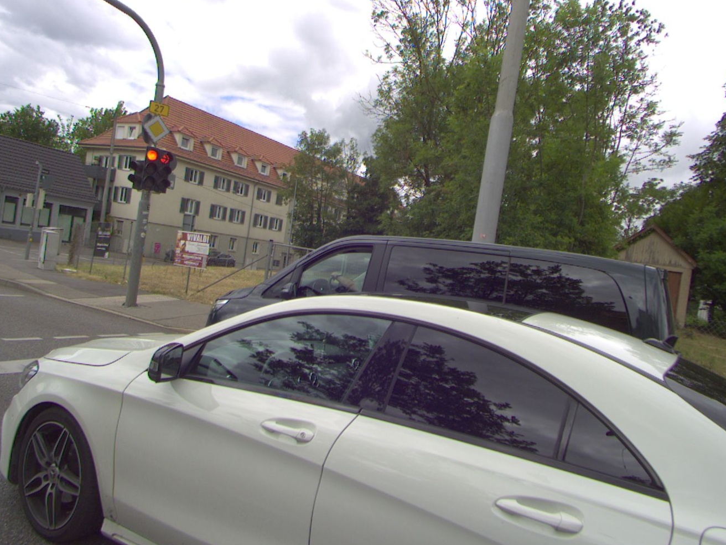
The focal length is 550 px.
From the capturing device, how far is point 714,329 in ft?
71.6

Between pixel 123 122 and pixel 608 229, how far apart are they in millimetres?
47869

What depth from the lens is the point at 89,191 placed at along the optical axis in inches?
1737

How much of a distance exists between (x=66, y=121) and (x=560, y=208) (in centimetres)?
6145

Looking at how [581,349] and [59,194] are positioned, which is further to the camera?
[59,194]

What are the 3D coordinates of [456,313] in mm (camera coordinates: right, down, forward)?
(346, 147, 2038)

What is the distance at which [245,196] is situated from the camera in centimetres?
5888

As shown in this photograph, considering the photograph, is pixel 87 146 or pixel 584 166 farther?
pixel 87 146

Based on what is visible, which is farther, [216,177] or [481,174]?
[216,177]

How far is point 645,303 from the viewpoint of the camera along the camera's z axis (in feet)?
13.0

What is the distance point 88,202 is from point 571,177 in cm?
4103

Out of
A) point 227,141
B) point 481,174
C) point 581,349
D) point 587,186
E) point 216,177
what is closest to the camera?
point 581,349

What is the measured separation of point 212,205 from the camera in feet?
180

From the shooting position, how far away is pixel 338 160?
43.3m

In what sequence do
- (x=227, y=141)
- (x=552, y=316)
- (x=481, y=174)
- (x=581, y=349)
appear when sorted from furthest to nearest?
(x=227, y=141) > (x=481, y=174) > (x=552, y=316) > (x=581, y=349)

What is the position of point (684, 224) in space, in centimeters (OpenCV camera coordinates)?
(1278, -186, 2198)

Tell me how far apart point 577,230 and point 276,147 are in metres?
60.6

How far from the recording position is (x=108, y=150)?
166 ft

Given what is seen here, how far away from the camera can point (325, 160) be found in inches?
1689

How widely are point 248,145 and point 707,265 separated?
51.5m

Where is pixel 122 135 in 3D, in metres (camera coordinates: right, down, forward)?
(-22.68, -12.37, 50.74)

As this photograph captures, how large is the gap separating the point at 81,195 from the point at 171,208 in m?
8.86

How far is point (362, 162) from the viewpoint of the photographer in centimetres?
4716
